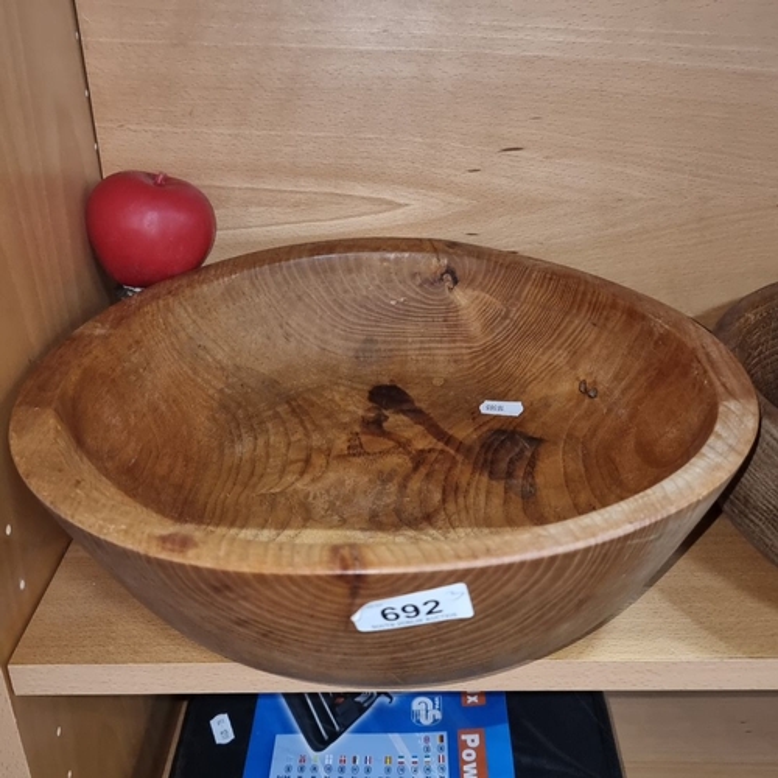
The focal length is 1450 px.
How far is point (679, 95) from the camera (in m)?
0.952
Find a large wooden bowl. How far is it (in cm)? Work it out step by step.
Position in the image: (385, 452)
Opposite edges: (17, 458), (752, 439)
Size in pixels = √((752 - 17)² + (458 - 439)²) = 735 px
Physical size ≈ 43.0 cm
Depth = focal length × physical size / size in pixels = 1450 × 43.0 / 735 = 84.8 cm
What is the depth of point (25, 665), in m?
0.780
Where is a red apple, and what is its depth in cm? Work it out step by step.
Position in the image: (148, 226)
Opposite edges: (87, 218), (215, 235)
Size in pixels = √((215 - 87)² + (235 - 218)²) = 129 px
Physical size ≈ 8.0 cm
Depth = focal length × physical size / size in pixels = 1450 × 8.0 / 129 = 89.9 cm
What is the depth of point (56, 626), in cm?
80.3
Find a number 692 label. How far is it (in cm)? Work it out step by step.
Position in the image: (416, 609)
Opposite edges: (352, 620), (469, 599)
Size in pixels = √((469 - 352)² + (620 - 599)²) = 119 px
Physical size ≈ 5.4 cm
Depth = focal length × physical size / size in pixels = 1450 × 5.4 / 119 = 65.8 cm
